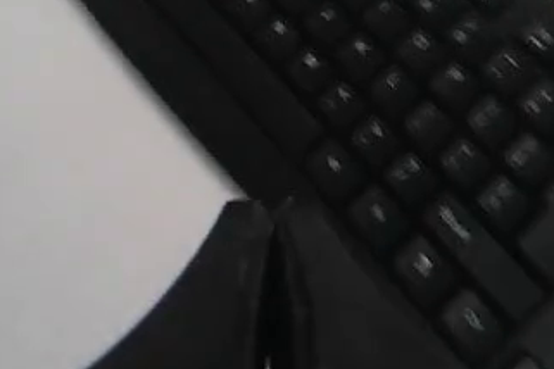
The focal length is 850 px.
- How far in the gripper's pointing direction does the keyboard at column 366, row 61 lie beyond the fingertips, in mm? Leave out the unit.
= 215
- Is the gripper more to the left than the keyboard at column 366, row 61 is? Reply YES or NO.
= YES.
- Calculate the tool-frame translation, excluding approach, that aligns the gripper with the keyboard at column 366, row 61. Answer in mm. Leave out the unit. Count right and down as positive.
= (44, 41)
